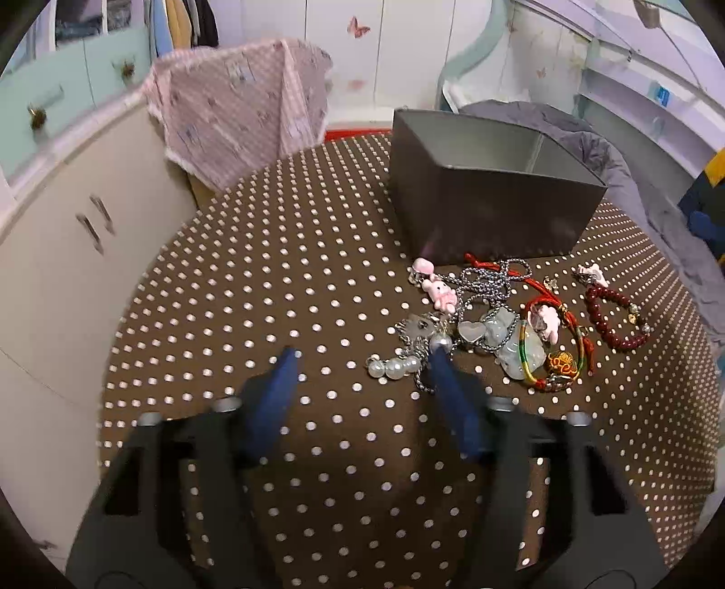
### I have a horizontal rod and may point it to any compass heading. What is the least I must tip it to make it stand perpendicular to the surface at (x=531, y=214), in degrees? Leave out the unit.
1

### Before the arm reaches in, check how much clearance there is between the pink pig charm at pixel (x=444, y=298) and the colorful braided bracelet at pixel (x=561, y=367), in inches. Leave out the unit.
1.4

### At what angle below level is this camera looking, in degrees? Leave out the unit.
53

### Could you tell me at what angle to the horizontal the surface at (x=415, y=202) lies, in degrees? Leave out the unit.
88

